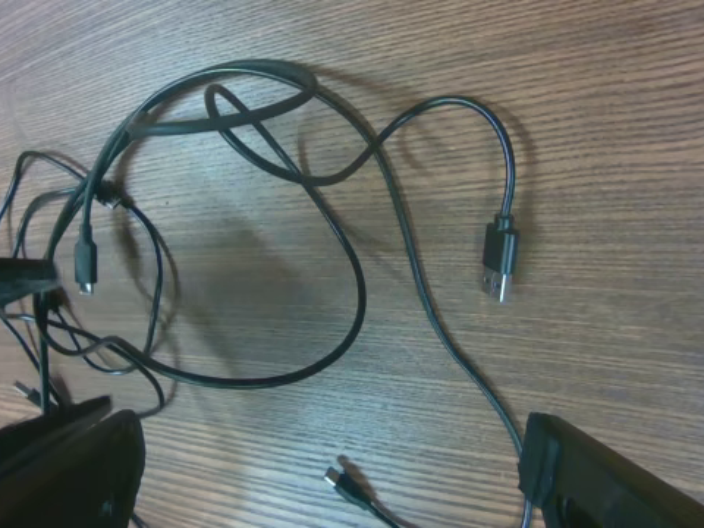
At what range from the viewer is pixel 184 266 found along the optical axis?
269 mm

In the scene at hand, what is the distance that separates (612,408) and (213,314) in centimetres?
20.0

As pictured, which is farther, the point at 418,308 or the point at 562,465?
the point at 418,308

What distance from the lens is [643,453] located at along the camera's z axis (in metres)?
0.19

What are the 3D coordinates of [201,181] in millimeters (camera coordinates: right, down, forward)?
(-80, -44, 251)

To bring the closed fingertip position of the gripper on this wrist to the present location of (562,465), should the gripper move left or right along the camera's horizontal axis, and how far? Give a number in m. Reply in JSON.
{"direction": "right", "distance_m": 0.039}

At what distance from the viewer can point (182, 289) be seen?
0.27 m

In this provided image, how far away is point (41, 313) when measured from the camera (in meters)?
0.33

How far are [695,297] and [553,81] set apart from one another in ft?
0.31

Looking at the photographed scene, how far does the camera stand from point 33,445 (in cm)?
16.6

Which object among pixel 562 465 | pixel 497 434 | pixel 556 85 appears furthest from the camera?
pixel 497 434

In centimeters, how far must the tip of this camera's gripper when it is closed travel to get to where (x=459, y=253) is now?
12.5

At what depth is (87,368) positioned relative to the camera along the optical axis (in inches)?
12.92

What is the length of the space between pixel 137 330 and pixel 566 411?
0.25m

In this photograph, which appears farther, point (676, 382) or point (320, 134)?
point (320, 134)

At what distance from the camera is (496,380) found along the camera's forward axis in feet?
0.69

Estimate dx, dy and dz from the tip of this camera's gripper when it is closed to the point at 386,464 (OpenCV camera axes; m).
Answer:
(0.020, 0.067, 0.148)

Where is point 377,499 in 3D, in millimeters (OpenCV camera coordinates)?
(13, 124, 250)

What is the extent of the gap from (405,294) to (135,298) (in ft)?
0.57

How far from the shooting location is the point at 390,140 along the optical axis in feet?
0.67

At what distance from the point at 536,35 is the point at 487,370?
135mm

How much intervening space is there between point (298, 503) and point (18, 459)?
0.16 m

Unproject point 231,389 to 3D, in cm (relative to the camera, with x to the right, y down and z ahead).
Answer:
(-7.0, 7.3, 27.6)

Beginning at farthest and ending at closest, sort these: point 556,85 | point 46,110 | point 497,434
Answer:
point 46,110, point 497,434, point 556,85

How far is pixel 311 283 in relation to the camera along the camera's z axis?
0.777ft

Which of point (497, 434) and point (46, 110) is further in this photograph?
point (46, 110)

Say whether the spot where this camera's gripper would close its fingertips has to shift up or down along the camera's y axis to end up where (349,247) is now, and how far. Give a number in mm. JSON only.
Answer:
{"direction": "up", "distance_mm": 42}
